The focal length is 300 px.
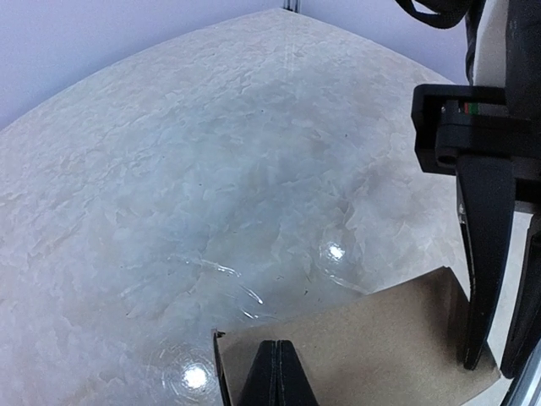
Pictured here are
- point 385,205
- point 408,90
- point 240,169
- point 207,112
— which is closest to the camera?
point 385,205

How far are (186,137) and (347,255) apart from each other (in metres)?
0.214

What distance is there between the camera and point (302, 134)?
0.326 m

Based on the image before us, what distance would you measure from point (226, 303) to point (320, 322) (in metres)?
0.126

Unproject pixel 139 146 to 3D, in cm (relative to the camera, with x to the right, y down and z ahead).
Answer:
(-15.1, -6.5, 31.6)

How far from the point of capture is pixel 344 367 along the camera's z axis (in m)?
0.091

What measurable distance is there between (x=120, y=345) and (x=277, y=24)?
606 mm

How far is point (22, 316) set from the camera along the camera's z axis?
19.0 cm

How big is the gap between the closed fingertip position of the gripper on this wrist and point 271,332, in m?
0.007

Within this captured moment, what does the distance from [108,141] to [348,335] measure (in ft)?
1.124

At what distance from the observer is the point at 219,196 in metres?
0.273

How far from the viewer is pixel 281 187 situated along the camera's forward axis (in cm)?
28.0

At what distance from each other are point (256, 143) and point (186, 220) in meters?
0.115

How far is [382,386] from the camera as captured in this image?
0.086 m

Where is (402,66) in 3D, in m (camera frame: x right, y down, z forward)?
(0.227, -0.238, 0.447)

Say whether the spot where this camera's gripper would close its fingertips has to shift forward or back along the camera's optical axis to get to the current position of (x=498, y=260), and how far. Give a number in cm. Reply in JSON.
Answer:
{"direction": "back", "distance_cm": 1.7}

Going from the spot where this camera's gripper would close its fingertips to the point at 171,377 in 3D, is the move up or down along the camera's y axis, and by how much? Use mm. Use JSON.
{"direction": "down", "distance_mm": 71}

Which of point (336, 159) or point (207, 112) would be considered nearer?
point (336, 159)

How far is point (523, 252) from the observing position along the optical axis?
233mm

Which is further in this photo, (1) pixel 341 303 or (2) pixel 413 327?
(1) pixel 341 303

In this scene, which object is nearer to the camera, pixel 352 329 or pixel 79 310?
pixel 352 329

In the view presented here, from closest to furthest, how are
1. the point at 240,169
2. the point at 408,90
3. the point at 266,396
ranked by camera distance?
the point at 266,396, the point at 240,169, the point at 408,90

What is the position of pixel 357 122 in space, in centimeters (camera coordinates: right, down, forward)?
(10.5, -9.8, 34.3)

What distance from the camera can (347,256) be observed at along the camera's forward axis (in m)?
0.237

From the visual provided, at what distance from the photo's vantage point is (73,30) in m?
0.373

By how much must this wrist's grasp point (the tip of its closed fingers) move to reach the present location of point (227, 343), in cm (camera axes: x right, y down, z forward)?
(-1.6, -0.2, 0.1)

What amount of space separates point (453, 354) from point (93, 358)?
23.3 cm
